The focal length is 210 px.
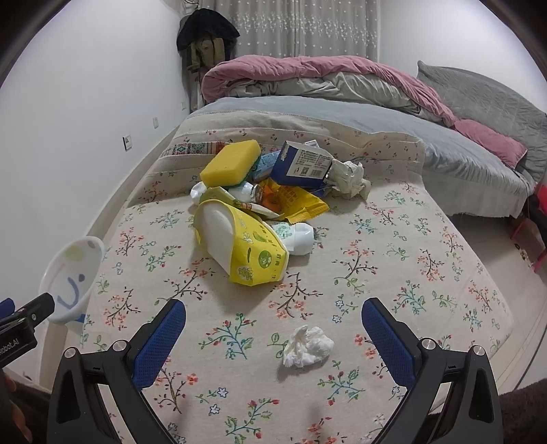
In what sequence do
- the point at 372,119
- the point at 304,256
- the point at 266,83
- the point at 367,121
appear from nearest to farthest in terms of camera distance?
1. the point at 304,256
2. the point at 367,121
3. the point at 372,119
4. the point at 266,83

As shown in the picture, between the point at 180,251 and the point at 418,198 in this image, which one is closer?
the point at 180,251

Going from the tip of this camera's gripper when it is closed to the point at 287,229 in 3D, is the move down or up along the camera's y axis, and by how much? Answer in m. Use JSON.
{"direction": "up", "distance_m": 0.049}

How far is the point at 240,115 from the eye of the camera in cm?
32.7

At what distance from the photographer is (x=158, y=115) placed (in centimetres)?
133.1

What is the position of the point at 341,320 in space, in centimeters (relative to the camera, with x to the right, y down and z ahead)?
(6.6, 8.0, 19.2)

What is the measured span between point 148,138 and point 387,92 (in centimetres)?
161.4

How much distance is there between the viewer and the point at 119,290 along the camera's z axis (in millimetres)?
207

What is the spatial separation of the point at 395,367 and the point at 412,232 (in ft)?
0.918

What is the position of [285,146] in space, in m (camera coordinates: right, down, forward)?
(0.014, -0.118, 0.247)

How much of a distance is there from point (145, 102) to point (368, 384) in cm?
178.8

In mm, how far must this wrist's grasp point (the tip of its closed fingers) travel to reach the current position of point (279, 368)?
81

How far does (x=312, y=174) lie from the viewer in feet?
0.955

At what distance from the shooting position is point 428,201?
348 millimetres

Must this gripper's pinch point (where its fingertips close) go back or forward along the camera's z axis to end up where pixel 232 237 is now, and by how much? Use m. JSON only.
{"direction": "forward", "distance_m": 0.054}

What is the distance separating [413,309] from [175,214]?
1.177ft

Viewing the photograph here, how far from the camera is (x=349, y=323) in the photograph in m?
0.189

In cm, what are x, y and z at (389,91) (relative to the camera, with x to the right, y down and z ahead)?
(67.9, -87.8, 87.2)

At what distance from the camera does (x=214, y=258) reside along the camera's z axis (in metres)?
0.248

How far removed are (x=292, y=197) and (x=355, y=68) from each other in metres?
1.095

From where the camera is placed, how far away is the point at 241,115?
1.075ft

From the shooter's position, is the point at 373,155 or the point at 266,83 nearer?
the point at 373,155

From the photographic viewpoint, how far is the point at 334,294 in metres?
0.213

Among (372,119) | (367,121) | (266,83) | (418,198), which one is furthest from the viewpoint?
(266,83)

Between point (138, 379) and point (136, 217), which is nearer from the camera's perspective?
point (138, 379)

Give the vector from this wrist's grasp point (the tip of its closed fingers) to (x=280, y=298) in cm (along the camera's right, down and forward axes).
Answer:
(0.5, 2.3, 8.1)

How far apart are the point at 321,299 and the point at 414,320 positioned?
0.364ft
